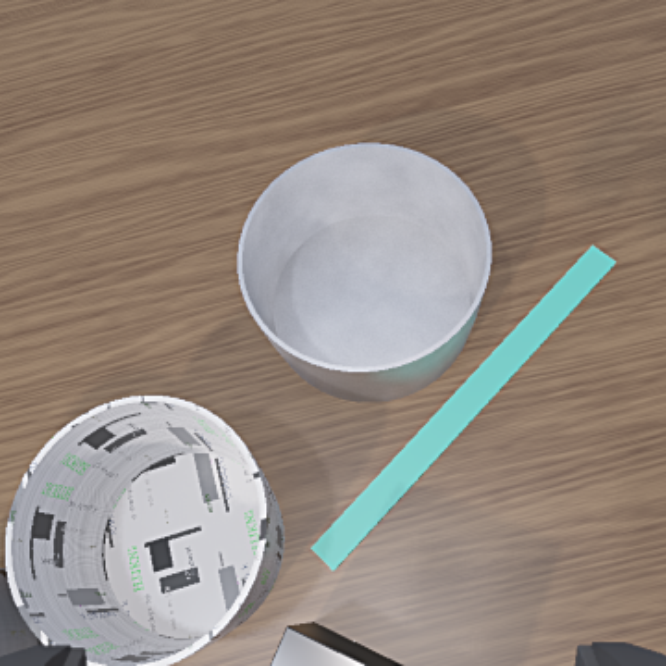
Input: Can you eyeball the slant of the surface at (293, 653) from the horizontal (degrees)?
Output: 0°
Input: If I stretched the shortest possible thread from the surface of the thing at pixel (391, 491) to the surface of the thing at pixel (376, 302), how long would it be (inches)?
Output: 0.4 inches
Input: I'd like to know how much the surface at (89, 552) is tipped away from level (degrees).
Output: 84°
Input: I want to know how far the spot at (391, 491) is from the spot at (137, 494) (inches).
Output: 4.8 inches
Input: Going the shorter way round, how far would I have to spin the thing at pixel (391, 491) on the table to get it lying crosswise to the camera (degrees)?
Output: 46°
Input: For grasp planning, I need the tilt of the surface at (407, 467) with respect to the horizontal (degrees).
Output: 1°
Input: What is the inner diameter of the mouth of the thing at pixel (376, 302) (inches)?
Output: 4.2 inches
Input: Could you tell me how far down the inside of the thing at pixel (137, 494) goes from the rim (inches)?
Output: 2.8 inches
